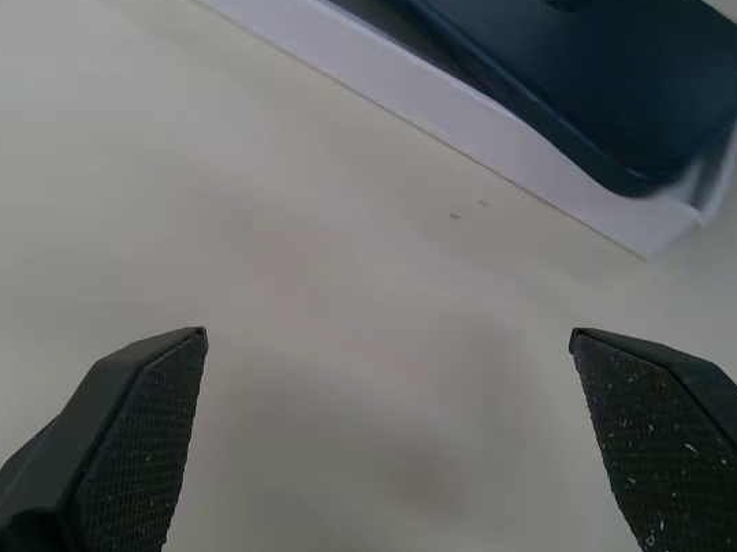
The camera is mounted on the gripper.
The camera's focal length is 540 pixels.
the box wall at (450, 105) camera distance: 6.1 inches.
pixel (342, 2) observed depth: 6.0 inches.
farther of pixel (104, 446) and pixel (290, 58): Pixel (290, 58).
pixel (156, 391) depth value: 2.9 inches.
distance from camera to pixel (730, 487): 2.5 inches.
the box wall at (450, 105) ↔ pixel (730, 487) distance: 4.7 inches.
